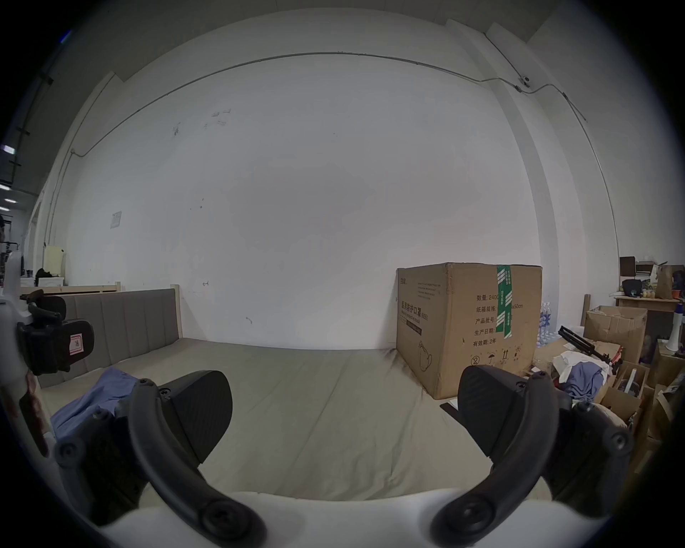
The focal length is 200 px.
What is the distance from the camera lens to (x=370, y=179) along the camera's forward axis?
3.975ft

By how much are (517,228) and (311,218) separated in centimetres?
162.7

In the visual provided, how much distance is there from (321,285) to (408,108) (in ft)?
5.058

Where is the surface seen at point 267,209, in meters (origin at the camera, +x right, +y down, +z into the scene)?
(-0.477, -0.408, 1.190)

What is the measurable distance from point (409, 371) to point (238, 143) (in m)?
1.823

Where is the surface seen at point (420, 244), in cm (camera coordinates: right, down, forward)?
(49.5, -19.1, 121.7)

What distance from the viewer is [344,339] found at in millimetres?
1194

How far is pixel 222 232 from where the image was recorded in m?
1.177

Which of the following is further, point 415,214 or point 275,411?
point 415,214

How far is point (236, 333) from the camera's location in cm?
117.1

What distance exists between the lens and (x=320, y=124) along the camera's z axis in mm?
1207

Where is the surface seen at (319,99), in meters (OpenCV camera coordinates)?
(-0.180, -1.384, 1.210)

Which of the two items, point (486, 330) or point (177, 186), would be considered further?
point (177, 186)

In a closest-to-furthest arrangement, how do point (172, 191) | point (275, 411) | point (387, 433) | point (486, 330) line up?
point (387, 433) → point (275, 411) → point (486, 330) → point (172, 191)

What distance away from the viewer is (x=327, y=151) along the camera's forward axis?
120.6cm

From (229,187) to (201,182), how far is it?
11.35 inches

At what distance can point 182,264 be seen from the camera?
115.9 centimetres

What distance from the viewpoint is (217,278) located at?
1.173m

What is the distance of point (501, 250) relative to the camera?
1.234 meters

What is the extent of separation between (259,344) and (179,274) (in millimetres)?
786

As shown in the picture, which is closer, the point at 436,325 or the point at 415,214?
the point at 436,325

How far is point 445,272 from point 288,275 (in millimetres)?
876

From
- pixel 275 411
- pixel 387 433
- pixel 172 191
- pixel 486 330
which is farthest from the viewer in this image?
pixel 172 191
